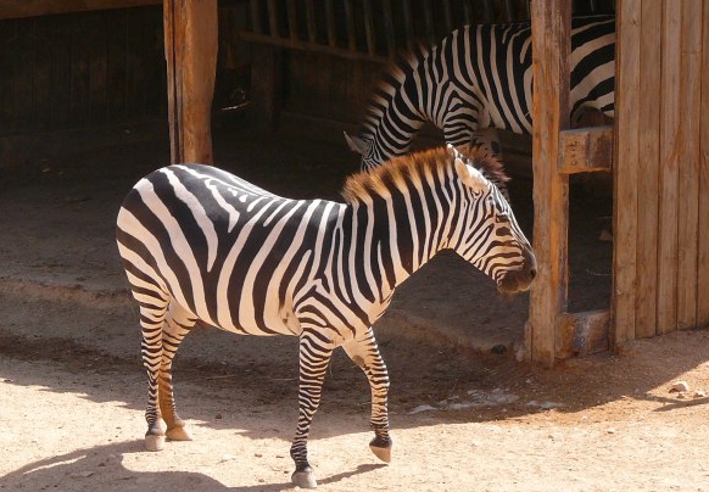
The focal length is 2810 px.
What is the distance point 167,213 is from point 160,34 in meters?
12.8

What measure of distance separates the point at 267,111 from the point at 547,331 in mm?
11121

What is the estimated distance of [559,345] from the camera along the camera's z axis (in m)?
15.9

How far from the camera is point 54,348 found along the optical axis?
1794 centimetres

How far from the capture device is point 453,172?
12.7 meters

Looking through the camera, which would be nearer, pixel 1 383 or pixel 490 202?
pixel 490 202

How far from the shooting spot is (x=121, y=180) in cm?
2396

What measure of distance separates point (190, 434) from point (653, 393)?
9.11 feet

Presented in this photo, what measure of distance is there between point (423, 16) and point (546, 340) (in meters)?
7.99

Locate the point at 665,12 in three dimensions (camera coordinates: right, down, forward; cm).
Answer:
(176, -132, 1589)

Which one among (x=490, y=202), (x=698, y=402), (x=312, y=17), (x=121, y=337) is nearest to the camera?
(x=490, y=202)

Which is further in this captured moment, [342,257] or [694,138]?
[694,138]

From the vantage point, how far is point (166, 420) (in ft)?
45.9

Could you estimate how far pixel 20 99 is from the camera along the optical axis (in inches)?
982

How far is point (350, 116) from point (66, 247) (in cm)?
536

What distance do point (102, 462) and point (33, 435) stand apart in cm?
90

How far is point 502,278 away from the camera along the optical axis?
12869 millimetres

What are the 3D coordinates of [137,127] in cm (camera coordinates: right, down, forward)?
(-202, -110, 2612)

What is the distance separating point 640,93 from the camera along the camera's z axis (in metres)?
15.8

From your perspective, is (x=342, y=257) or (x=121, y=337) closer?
(x=342, y=257)

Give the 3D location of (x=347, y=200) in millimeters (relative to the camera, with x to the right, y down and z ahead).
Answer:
(-31, -213, 13142)

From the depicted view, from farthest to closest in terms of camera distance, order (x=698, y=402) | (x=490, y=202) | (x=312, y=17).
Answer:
1. (x=312, y=17)
2. (x=698, y=402)
3. (x=490, y=202)

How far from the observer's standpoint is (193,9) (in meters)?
17.5
